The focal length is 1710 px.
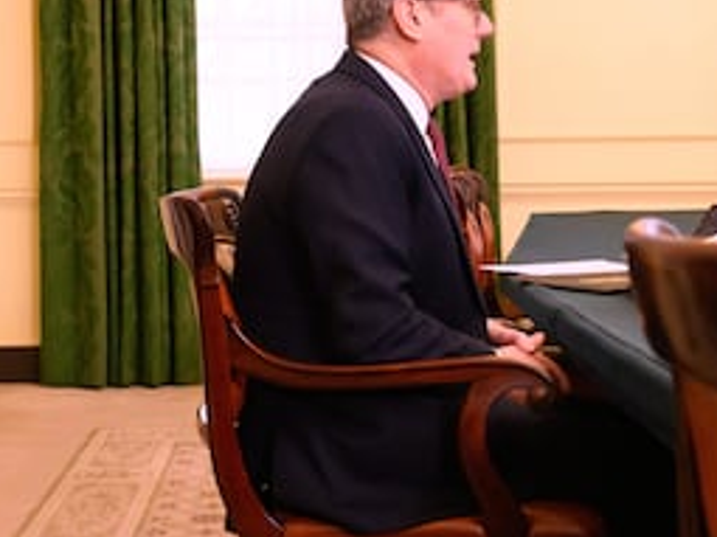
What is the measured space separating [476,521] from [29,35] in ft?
18.5

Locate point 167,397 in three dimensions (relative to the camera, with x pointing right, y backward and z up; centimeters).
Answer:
(-80, -728, -54)

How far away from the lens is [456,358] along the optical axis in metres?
2.49

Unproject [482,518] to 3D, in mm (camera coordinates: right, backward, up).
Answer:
(178, -2463, -361)

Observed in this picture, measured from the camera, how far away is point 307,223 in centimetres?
256

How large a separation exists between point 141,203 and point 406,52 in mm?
4814

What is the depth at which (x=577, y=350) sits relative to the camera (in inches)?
89.3

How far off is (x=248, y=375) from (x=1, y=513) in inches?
102

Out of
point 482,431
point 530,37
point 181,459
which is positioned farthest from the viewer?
point 530,37

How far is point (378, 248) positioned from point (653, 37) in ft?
17.7

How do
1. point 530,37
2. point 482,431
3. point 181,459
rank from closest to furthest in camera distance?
point 482,431 < point 181,459 < point 530,37

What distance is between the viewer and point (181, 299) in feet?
24.8

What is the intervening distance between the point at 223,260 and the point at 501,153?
4945 mm

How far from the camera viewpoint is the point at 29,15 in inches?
303

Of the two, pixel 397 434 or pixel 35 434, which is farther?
pixel 35 434

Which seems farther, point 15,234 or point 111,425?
point 15,234

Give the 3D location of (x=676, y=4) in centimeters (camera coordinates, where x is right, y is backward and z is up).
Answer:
(144, -766, 120)

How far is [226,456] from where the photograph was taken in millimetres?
2567

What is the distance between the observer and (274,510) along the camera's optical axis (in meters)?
2.62

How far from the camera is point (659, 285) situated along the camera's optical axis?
49.1 inches

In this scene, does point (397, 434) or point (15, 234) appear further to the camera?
point (15, 234)

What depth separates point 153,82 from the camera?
24.7ft

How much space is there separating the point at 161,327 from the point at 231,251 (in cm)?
463
